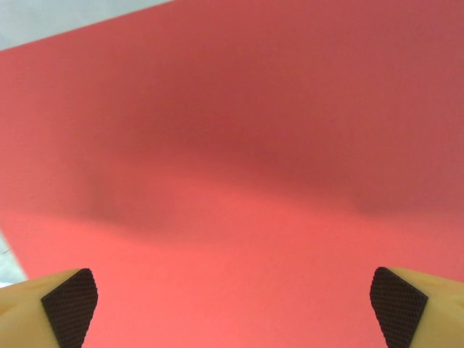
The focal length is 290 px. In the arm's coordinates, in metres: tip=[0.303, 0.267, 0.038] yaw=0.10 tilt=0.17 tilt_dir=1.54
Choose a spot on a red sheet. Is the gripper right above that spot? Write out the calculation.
Red sheet: pixel (234, 156)
Going straight down, the gripper lands at: (231, 242)
Error right in the picture ≈ 0.002 m
Error up in the picture ≈ 0.037 m
Picture right, in the arm's axes = (cos(yaw), sin(yaw)) = (cos(0.10), sin(0.10)) = (0.995, 0.100)
Picture up, in the arm's axes = (-sin(yaw), cos(yaw)) = (-0.100, 0.995)
Move = error right · picture right + error up · picture up = 0.002 · (0.995, 0.100) + 0.037 · (-0.100, 0.995) = (-0.002, 0.037) m
New position = tip + move = (0.303, 0.267) + (-0.002, 0.037) = (0.301, 0.304) m
Distance to move = √((-0.002)² + 0.037²) = 0.037 m
Lined up (within 0.02 m)? 0.037 ≥ 0.02, so no
